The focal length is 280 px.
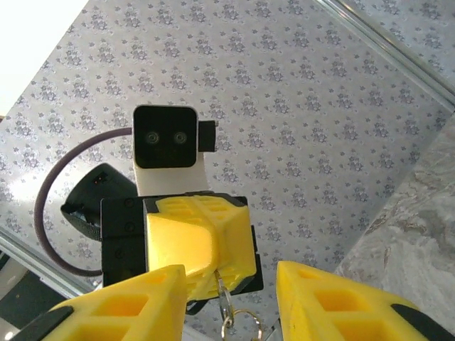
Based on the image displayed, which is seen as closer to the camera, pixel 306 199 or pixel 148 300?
pixel 148 300

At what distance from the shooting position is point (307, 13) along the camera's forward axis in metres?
0.741

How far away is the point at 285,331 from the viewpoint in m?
0.083

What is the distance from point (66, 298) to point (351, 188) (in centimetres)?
92.3

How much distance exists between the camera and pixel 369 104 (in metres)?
0.757

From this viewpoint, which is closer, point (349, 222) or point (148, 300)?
point (148, 300)

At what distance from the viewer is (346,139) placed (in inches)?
29.91

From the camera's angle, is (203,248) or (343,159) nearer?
(203,248)

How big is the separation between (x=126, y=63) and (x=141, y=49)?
0.054 metres

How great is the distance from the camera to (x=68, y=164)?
0.749 meters

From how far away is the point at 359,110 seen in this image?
757 millimetres

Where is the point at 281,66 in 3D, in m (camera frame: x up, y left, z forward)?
(0.282, -0.142, 0.747)

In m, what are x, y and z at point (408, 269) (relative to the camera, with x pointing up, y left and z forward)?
(-0.182, -0.334, 0.511)

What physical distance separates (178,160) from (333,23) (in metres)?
0.749

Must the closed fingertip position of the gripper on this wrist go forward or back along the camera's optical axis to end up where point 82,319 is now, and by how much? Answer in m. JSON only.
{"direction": "back", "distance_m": 0.033}

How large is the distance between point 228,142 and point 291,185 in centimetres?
21.0

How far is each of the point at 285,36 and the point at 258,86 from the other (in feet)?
0.505

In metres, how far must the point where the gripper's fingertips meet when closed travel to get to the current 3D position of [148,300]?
0.033

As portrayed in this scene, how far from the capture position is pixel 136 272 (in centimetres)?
17.3

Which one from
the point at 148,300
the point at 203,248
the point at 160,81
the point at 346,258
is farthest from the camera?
the point at 160,81

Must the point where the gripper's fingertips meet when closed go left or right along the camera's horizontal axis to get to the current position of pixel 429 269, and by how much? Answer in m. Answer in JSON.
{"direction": "right", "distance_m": 0.345}

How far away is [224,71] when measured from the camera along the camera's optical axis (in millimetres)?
745

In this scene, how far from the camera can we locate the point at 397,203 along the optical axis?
0.653 m

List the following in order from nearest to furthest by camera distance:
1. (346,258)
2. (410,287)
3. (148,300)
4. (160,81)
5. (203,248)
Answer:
(148,300) → (203,248) → (410,287) → (346,258) → (160,81)

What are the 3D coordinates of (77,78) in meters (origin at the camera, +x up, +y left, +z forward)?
(0.249, 0.405, 0.740)

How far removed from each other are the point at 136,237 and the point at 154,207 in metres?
0.047

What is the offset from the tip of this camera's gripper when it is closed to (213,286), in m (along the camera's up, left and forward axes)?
(-0.018, 0.008, 0.034)
